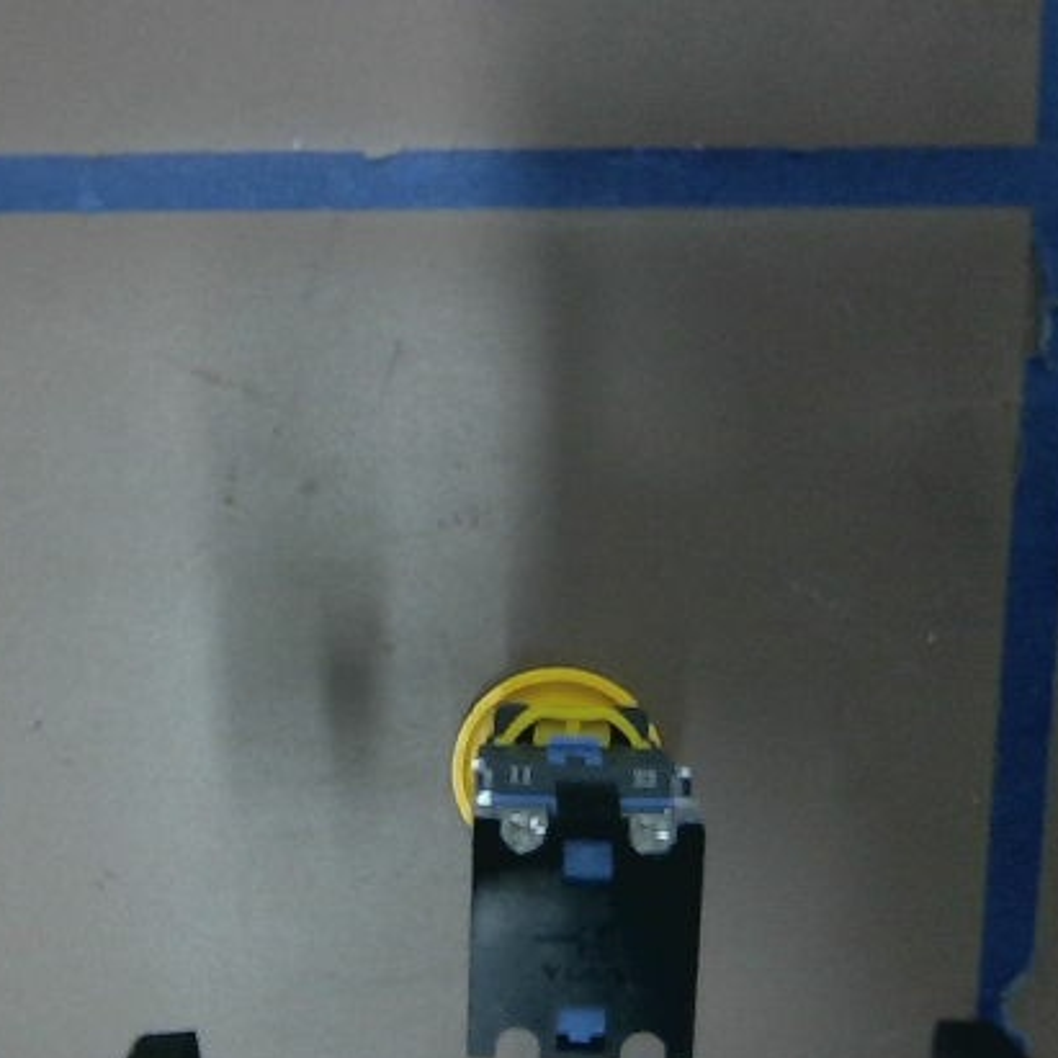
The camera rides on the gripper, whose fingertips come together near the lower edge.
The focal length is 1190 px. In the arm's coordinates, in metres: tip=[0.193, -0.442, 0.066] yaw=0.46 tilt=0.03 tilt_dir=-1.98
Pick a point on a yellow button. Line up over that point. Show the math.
Yellow button: pixel (575, 889)
Spot straight below the gripper: (558, 1050)
Gap right in the picture ≈ 0.002 m
Gap up in the picture ≈ 0.025 m
Picture right, in the arm's axes = (cos(yaw), sin(yaw)) = (cos(0.46), sin(0.46)) = (0.896, 0.444)
Picture up, in the arm's axes = (-sin(yaw), cos(yaw)) = (-0.444, 0.896)
Move = gap right · picture right + gap up · picture up = 0.002 · (0.896, 0.444) + 0.025 · (-0.444, 0.896) = (-0.009, 0.023) m
Goal = tip + move = (0.193, -0.442) + (-0.009, 0.023) = (0.184, -0.419) m
Length of the move = √((-0.009)² + 0.023²) = 0.025 m
Already lined up (within 0.02 m)? 0.025 ≥ 0.02, so no
